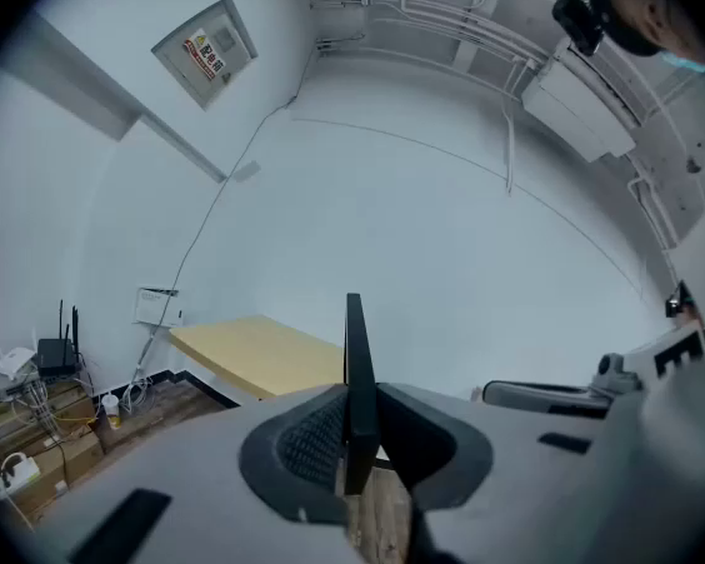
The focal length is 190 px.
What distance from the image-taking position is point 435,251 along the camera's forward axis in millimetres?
1000

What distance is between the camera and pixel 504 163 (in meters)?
1.010

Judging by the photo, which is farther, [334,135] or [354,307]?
[334,135]

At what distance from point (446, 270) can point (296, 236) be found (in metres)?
0.874

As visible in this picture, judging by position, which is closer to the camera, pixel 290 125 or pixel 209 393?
pixel 209 393

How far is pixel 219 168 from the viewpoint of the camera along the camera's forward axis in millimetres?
910

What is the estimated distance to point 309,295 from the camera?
40.29 inches

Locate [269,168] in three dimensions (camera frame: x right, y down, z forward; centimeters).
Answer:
(-55.9, -76.6, 110.8)

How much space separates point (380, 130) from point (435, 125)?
1.360 feet

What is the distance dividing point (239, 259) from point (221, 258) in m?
0.141

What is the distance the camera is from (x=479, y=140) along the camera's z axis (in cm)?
103.6

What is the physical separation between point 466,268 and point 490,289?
0.202 m

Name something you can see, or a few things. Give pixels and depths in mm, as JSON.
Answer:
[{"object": "table", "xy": [263, 354], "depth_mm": 582}]

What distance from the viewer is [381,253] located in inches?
40.07

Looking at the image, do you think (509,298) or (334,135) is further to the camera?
(334,135)

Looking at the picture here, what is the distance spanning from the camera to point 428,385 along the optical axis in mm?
943

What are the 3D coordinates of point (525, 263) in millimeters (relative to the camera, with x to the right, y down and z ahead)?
(1119, -130, 957)

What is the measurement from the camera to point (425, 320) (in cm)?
97.4
